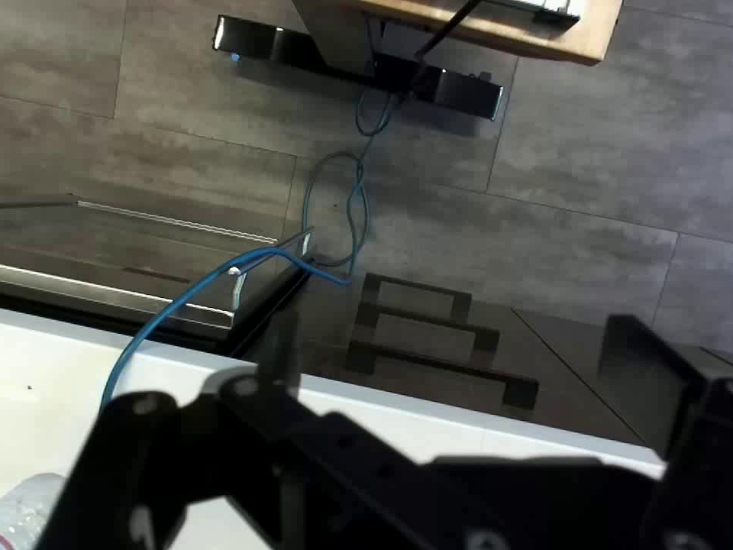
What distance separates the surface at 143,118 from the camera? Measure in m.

Around 1.24 m.

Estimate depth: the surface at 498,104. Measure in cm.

Estimated at 120 cm.

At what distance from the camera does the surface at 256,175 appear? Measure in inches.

That's 49 in.

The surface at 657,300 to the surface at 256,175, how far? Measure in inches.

roughly 37 in

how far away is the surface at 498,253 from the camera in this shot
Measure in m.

It's about 1.26 m away.

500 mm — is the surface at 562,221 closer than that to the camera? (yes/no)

no

